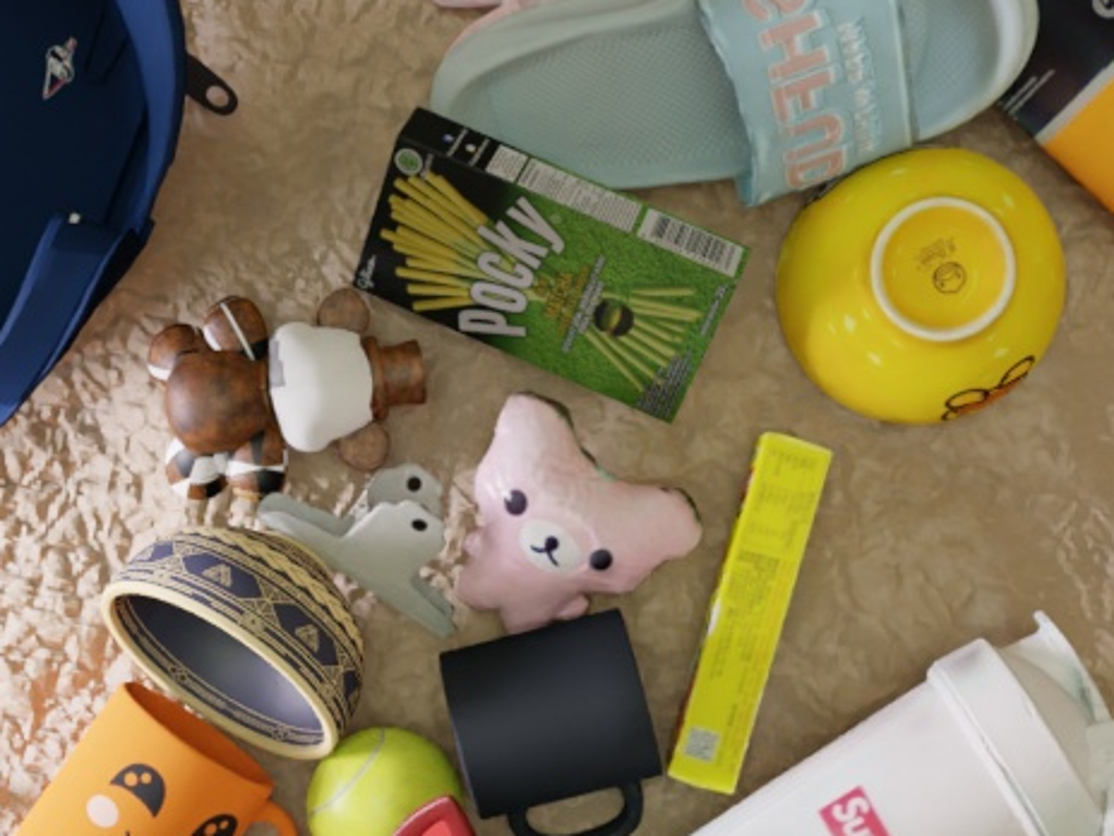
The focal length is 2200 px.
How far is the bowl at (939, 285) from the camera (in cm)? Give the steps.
Opposite edges: (776, 285), (1066, 285)
Actual size: about 11.8 cm
Apparent size = 1066 - 776 = 290 px
Depth = focal length * actual size / apparent size = 2200 * 11.8 / 290 = 89.5 cm
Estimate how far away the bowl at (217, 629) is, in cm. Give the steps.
Opposite edges: (112, 633), (362, 634)
Actual size: about 10.3 cm
Apparent size = sqrt((362 - 112)^2 + (634 - 633)^2) = 250 px
Depth = focal length * actual size / apparent size = 2200 * 10.3 / 250 = 90.6 cm
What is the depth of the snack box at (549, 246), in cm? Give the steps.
Opposite edges: (377, 193), (713, 337)
Actual size: about 15.1 cm
Apparent size = sqrt((713 - 377)^2 + (337 - 193)^2) = 366 px
Depth = focal length * actual size / apparent size = 2200 * 15.1 / 366 = 90.8 cm
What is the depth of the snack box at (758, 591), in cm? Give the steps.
Opposite edges: (799, 438), (696, 789)
Actual size: about 15.2 cm
Apparent size = sqrt((799 - 696)^2 + (789 - 438)^2) = 366 px
Depth = focal length * actual size / apparent size = 2200 * 15.2 / 366 = 91.4 cm
